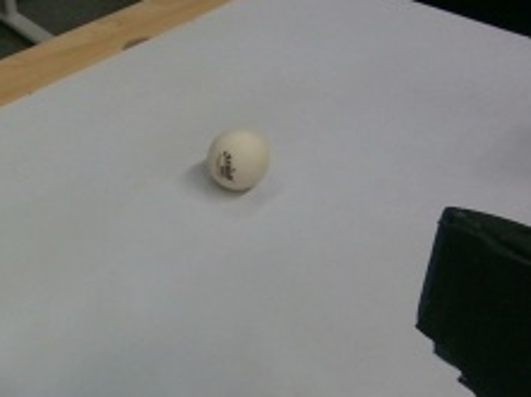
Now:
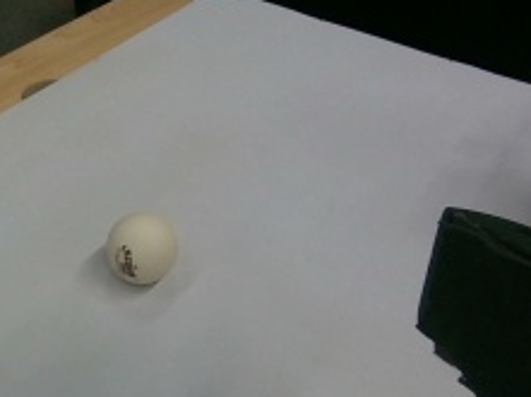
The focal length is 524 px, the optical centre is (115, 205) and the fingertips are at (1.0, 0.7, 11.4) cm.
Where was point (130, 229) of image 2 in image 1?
[231, 139]
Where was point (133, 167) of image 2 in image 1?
[226, 105]
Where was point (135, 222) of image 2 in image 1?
[236, 134]
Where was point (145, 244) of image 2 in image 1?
[243, 151]
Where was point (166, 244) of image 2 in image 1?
[262, 155]
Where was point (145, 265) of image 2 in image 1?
[242, 170]
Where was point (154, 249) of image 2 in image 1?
[252, 157]
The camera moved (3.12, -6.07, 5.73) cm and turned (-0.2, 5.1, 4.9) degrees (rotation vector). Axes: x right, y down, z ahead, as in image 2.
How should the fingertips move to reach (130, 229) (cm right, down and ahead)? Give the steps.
Same point in image 1: (231, 139)
Lens distortion: small
Without the rotation = (231, 139) rotated by (0.2, -5.1, -4.9) degrees = (177, 131)
Parallax in y = 131 - 229 = -98 px
Pixels from centre = 131 - 205 = -74 px
Depth = (focal length * move down - pixels from centre * move ahead) / parallax = (524 * (-6.07) - (-74) * 5.73) / (-98) = (-3180.68 - (-424.02)) / (-98) = -2756.66 / (-98) = 28.1 cm
Right of the camera = (x - centre x) * depth / focal length = (130 - 115) * 28.1 / 524 = 0.8 cm
Down from the camera = (y - centre y) * depth / focal length = (229 - 205) * 28.1 / 524 = 1.3 cm
From the fingertips = (right, down, depth) - fingertips = (0.8, 1.3, 28.1) - (1.0, 0.7, 11.4) = (-0.2, 0.6, 16.7) cm
Between the fingers? no
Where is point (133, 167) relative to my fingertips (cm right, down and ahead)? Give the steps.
Same point in image 1: (226, 105)
Lens distortion: small
Without the rotation = (226, 105) rotated by (0.2, -5.1, -4.9) degrees = (169, 97)
Parallax in y = 97 - 167 = -70 px
Pixels from centre = 97 - 205 = -108 px
Depth = (focal length * move down - pixels from centre * move ahead) / parallax = (524 * (-6.07) - (-108) * 5.73) / (-70) = (-3180.68 - (-618.84)) / (-70) = -2561.84 / (-70) = 36.6 cm
Right of the camera = (x - centre x) * depth / focal length = (133 - 115) * 36.6 / 524 = 1.3 cm
Down from the camera = (y - centre y) * depth / focal length = (167 - 205) * 36.6 / 524 = -2.7 cm
From the fingertips = (right, down, depth) - fingertips = (1.3, -2.7, 36.6) - (1.0, 0.7, 11.4) = (0.3, -3.4, 25.2) cm
Between the fingers? no
